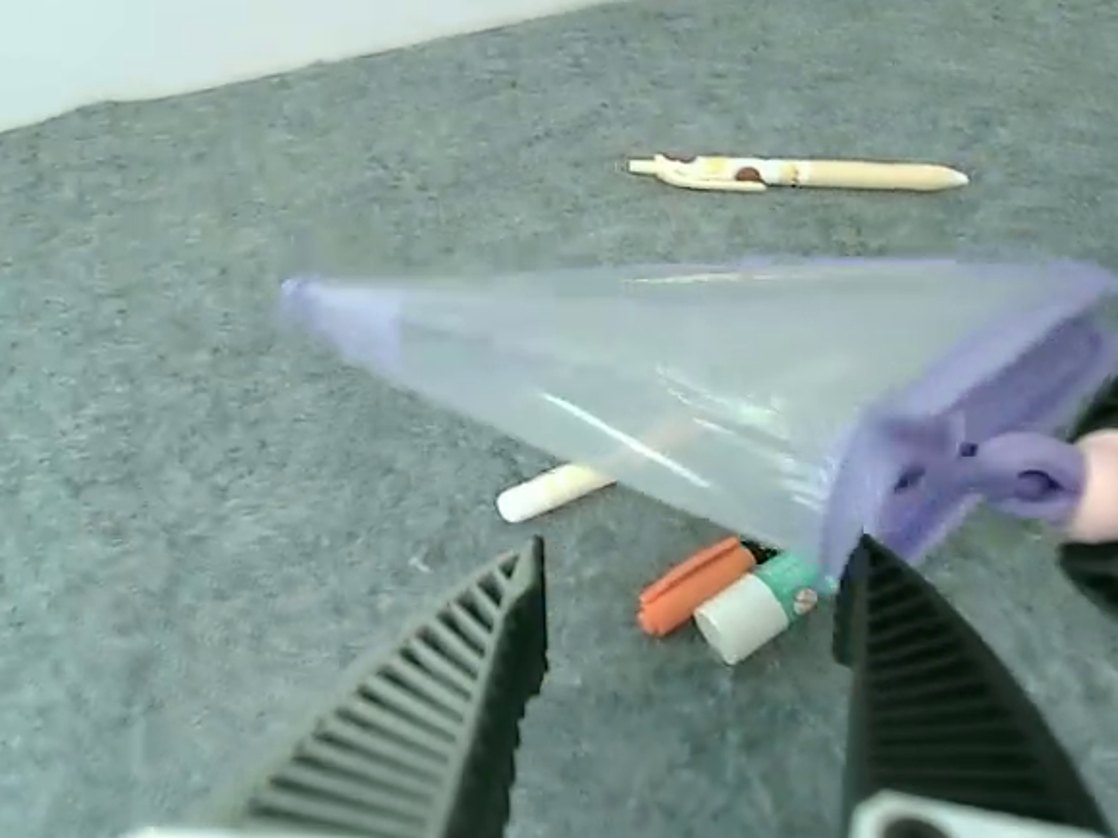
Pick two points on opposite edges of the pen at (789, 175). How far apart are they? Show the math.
Actual size ≈ 14.5 cm
Edge pixels: (629, 171), (966, 181)
Apparent size = √((966 − 629)² + (181 − 171)²) = 337 px
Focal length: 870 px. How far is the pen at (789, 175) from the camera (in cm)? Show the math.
Distance = focal length × actual size / apparent size = 870 × 14.5 / 337 = 37.4 cm
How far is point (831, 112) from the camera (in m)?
0.409
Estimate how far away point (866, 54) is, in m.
0.432
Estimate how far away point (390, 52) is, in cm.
44.6
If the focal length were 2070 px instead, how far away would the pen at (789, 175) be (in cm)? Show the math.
Distance = focal length × actual size / apparent size = 2070 × 14.5 / 337 = 89.1 cm
